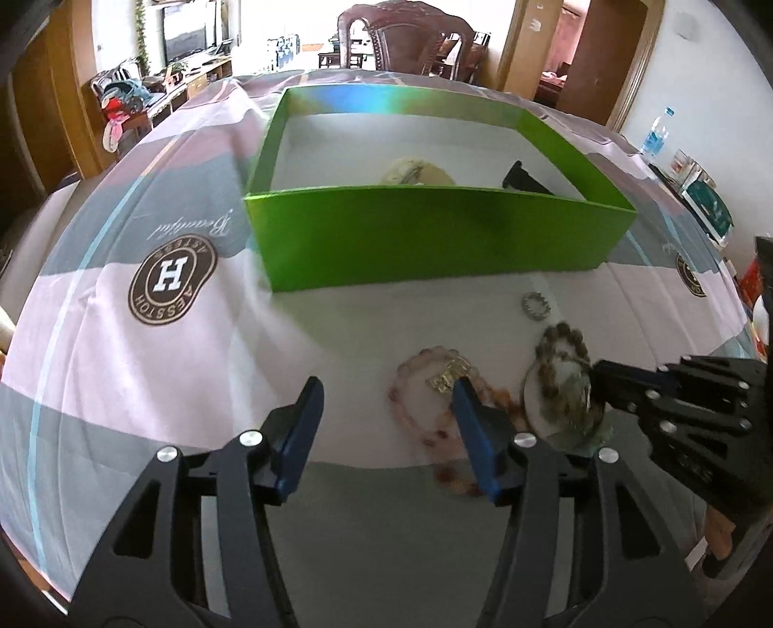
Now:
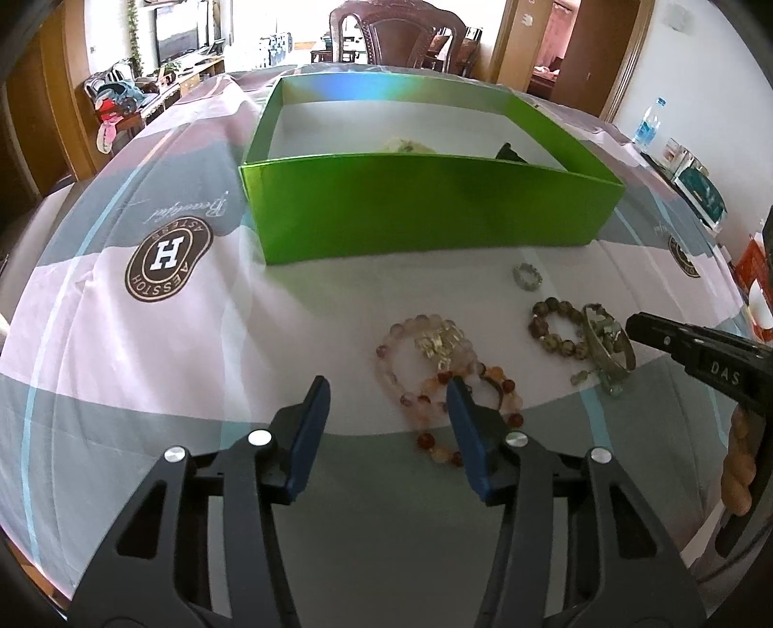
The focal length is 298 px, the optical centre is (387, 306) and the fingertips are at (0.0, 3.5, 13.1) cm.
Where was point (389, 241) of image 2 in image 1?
[398, 268]
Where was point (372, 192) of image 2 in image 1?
[382, 225]
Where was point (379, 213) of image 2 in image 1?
[388, 244]
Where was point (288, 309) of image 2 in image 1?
[296, 342]
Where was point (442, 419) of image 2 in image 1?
[458, 452]
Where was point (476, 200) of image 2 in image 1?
[487, 231]
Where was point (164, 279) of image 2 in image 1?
[168, 302]
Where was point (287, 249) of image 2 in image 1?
[293, 277]
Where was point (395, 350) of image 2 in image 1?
[407, 386]
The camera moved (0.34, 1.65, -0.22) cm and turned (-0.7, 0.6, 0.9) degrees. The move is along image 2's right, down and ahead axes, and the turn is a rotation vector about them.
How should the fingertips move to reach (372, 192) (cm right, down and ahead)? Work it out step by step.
Same point in image 1: (382, 225)
Lens distortion: too large to triangulate
Depth by eye ≈ 14.8 cm
Right of the camera ≈ -0.8 cm
Down from the camera ≈ -5.9 cm
From the fingertips = (right, down, depth) − fingertips = (-0.8, -5.9, 14.8) − (0.0, 3.5, 13.1) = (-0.8, -9.4, 1.7) cm
Between the fingers? no
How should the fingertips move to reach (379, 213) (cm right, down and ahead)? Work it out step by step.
Same point in image 1: (388, 244)
Lens distortion: too large to triangulate
Depth by eye ≈ 16.1 cm
Right of the camera ≈ -0.5 cm
Down from the camera ≈ -5.2 cm
From the fingertips = (right, down, depth) − fingertips = (-0.5, -5.2, 16.1) − (0.0, 3.5, 13.1) = (-0.5, -8.7, 3.0) cm
Between the fingers? no
